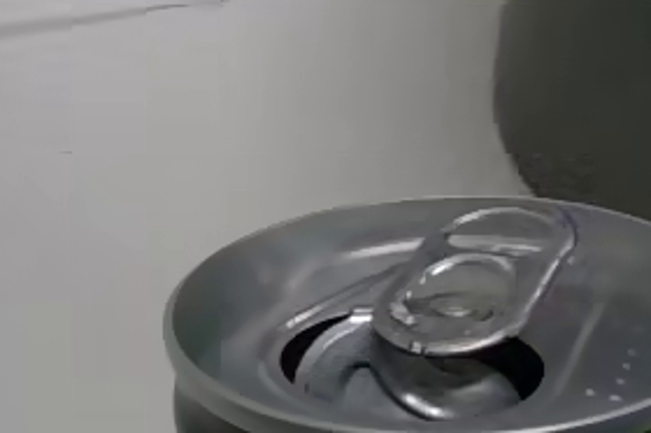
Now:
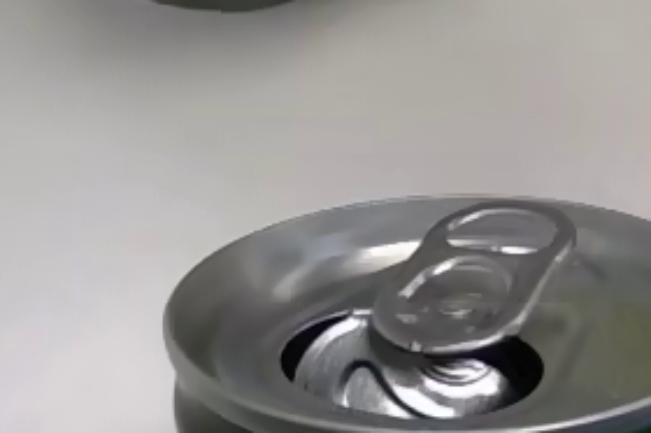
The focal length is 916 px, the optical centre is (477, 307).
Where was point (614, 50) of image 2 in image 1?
out of view
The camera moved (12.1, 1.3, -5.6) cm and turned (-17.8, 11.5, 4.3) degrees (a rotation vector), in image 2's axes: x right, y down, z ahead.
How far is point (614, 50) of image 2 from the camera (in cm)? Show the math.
Match in image 1: out of view, so can't triangulate
Depth ≈ 45.1 cm
